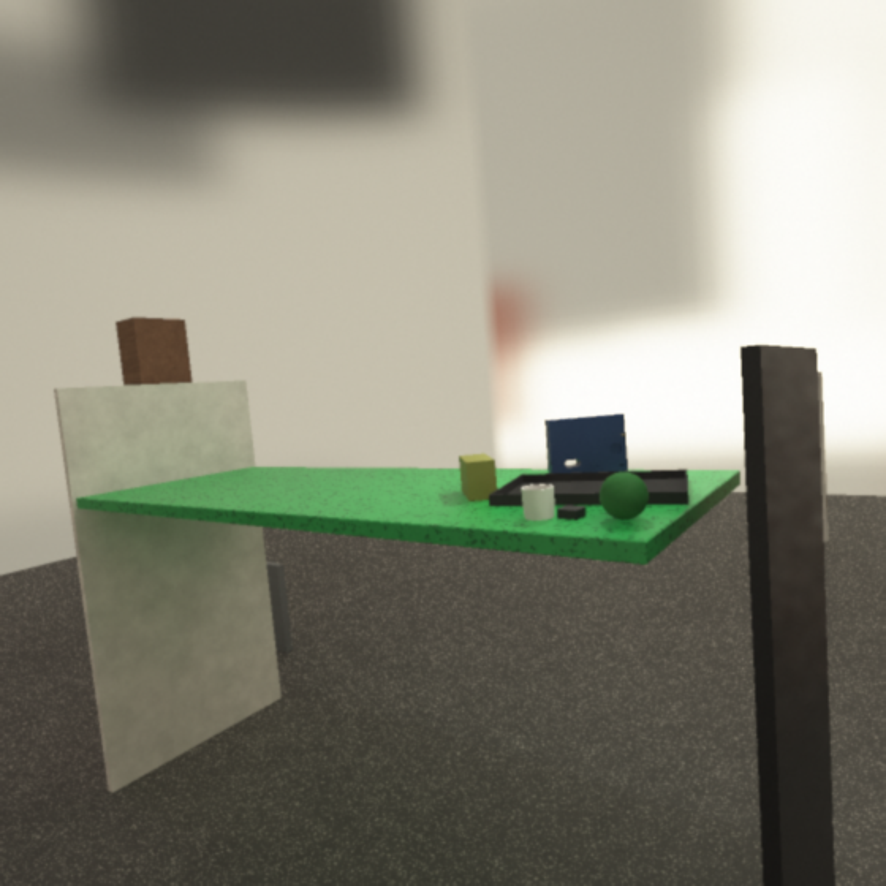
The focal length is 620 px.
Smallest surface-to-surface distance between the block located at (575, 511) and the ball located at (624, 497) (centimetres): 3.0 centimetres
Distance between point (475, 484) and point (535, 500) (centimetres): 21.5 centimetres
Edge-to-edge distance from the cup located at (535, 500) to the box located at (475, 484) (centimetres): 16.3 centimetres
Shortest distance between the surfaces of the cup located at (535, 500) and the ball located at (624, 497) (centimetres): 7.0 centimetres
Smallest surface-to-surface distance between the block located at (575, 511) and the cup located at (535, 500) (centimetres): 0.8 centimetres
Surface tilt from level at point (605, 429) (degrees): 90°
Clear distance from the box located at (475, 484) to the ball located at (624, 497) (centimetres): 25.6 centimetres
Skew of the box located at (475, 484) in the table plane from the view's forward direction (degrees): 4°
